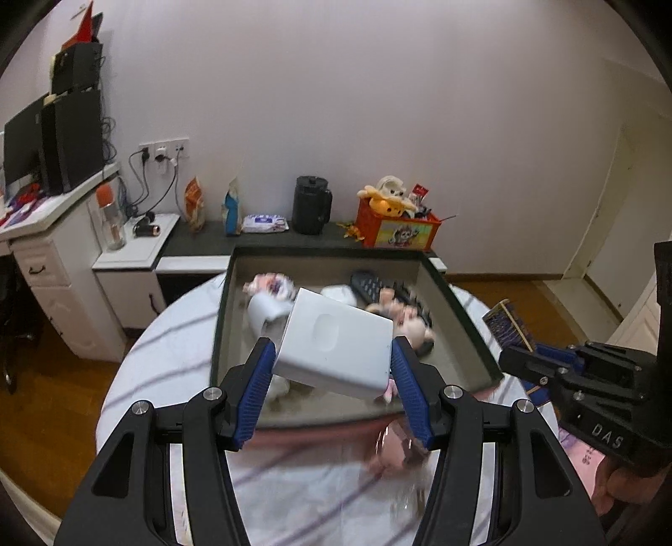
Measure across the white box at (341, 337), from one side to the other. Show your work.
Real span ≈ 3.9 cm
Opposite edges: (325, 389), (351, 306)
Apparent span = √((351 - 325)² + (389 - 306)²) = 87 px
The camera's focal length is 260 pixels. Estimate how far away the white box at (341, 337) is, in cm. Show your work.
Distance = focal length · real span / apparent span = 260 · 3.9 / 87 = 11.7 cm
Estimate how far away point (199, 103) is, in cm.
76.3
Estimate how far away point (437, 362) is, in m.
0.286
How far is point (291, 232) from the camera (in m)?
1.082
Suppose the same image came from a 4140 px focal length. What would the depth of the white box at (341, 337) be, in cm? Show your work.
Distance = focal length · real span / apparent span = 4140 · 3.9 / 87 = 185.6 cm
